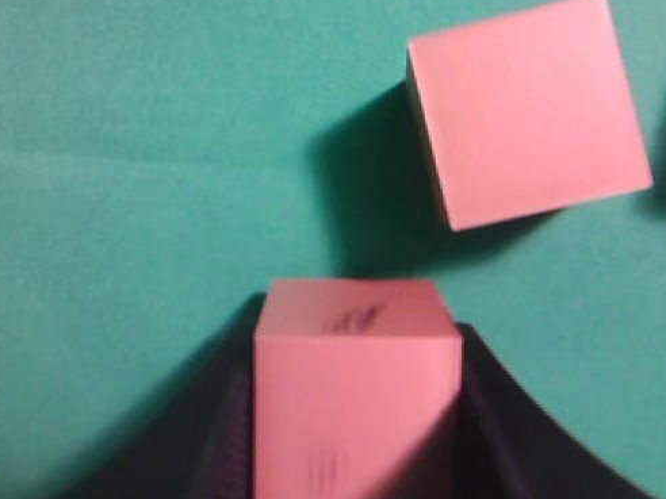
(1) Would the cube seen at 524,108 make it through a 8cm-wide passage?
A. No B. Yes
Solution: B.
